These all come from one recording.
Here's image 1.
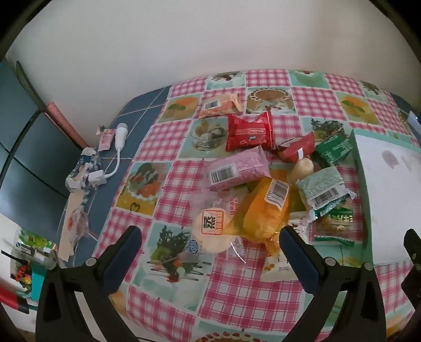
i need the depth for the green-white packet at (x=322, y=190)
Around 0.158 metres
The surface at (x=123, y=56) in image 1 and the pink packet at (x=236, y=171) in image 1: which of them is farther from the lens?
The surface at (x=123, y=56) in image 1
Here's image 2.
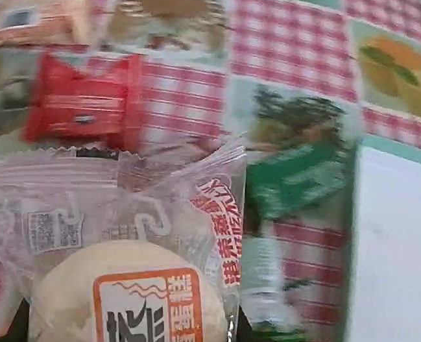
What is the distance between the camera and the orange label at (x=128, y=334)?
Around 0.078 metres
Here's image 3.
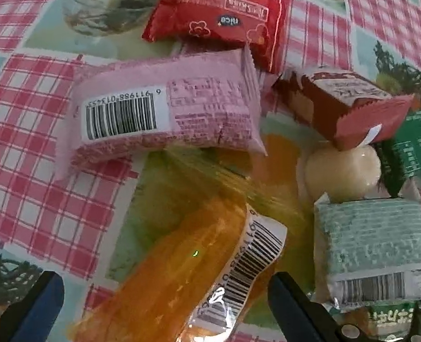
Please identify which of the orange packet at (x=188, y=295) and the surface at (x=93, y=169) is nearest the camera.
The orange packet at (x=188, y=295)
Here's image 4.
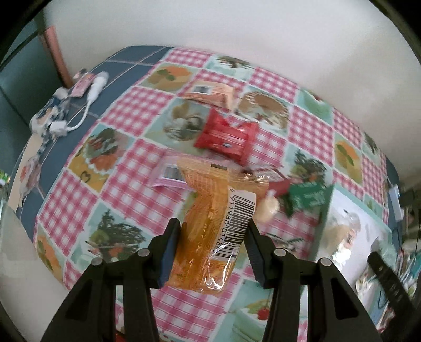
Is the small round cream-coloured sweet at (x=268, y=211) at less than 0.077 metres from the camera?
No
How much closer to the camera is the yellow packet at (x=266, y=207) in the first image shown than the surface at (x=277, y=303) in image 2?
0.035 metres
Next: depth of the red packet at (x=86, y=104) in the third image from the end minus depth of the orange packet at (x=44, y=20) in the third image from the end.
Around -0.044 metres
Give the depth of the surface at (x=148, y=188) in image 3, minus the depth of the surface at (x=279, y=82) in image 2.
-0.199 metres
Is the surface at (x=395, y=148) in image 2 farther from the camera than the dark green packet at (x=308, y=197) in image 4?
Yes
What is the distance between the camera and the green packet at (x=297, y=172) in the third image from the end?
Around 0.265 metres
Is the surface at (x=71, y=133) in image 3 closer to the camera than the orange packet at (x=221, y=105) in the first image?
Yes
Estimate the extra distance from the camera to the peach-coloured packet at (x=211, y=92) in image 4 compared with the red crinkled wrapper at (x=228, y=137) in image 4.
Around 0.042 metres
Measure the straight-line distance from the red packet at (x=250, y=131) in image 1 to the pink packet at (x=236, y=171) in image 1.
Around 0.080 metres
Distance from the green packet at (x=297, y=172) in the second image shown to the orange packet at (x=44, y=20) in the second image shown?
Around 0.239 metres
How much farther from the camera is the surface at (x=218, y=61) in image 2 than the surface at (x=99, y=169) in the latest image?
0.109 metres
